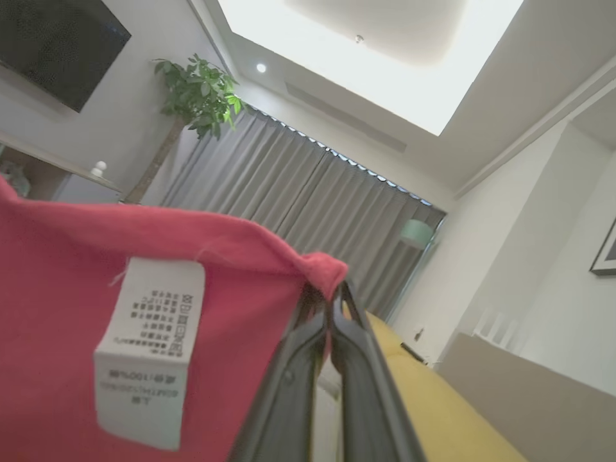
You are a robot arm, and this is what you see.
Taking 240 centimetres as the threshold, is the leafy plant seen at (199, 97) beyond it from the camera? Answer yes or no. Yes
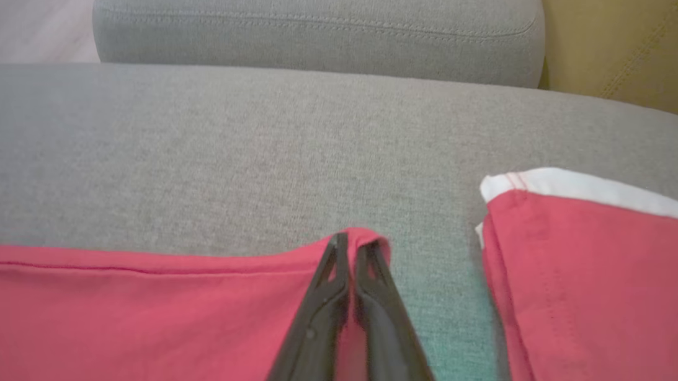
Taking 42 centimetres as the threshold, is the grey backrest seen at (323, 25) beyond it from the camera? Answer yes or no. No
